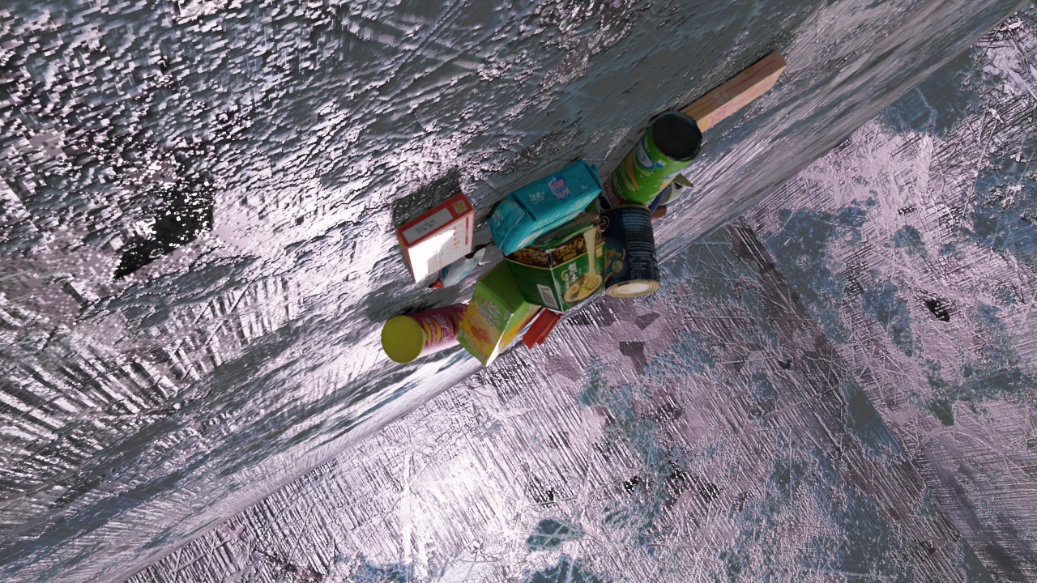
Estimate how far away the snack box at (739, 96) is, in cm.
97.9
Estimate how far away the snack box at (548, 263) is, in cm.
97.4
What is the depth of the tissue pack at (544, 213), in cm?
87.8
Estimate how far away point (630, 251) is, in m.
0.967
